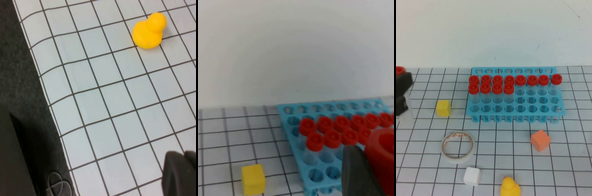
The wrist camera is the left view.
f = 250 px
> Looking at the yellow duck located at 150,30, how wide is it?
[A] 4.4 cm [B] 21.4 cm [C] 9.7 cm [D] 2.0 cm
A
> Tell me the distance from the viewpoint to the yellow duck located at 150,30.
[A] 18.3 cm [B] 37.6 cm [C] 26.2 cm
B
